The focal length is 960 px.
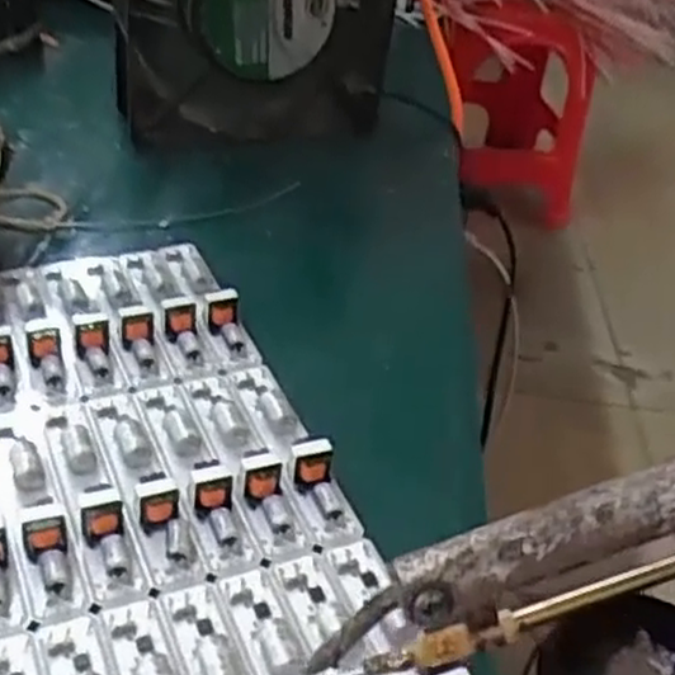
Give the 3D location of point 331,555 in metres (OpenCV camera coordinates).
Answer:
(-0.002, 0.058, 0.256)

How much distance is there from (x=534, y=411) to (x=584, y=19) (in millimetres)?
961

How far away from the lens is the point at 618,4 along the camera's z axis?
62.6cm

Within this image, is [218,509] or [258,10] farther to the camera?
[258,10]

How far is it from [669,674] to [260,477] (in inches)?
32.81

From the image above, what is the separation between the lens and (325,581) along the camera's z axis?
0.815ft

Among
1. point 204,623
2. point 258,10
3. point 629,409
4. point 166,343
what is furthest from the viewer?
point 629,409

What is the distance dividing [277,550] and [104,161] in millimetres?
232

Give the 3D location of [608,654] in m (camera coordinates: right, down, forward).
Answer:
(0.267, 0.313, 0.969)

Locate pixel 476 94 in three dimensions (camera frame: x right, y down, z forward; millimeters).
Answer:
(314, -552, 2196)

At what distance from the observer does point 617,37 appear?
648mm

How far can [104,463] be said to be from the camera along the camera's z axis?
270 mm

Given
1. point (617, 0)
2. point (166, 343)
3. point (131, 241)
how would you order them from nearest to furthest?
1. point (166, 343)
2. point (131, 241)
3. point (617, 0)

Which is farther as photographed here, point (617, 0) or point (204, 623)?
point (617, 0)

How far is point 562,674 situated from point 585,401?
0.67 meters

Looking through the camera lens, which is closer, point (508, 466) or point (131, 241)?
point (131, 241)

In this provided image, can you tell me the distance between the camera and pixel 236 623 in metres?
0.24

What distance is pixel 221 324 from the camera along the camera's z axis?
0.32 metres

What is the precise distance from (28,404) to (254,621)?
4.01 inches

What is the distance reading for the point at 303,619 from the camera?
9.42 inches

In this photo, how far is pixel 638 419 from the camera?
1472mm

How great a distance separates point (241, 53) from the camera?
1.408 ft

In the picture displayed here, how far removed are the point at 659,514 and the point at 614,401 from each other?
53.19 inches
